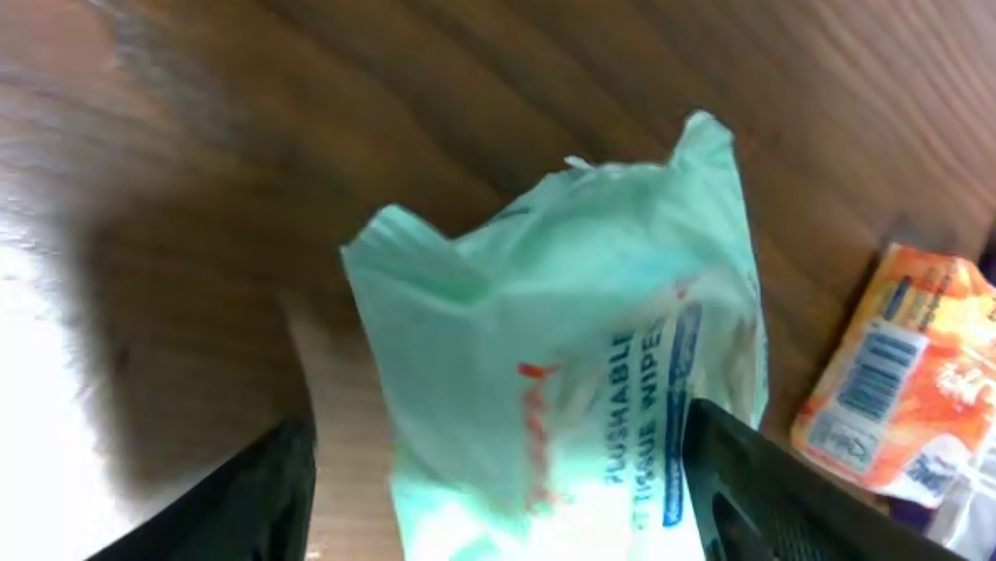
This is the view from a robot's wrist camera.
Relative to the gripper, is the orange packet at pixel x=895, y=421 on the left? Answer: no
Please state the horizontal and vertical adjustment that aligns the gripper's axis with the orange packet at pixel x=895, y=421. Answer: right: 4.8 in, then down: 1.5 in
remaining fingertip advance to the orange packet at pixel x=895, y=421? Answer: about 2.1 in
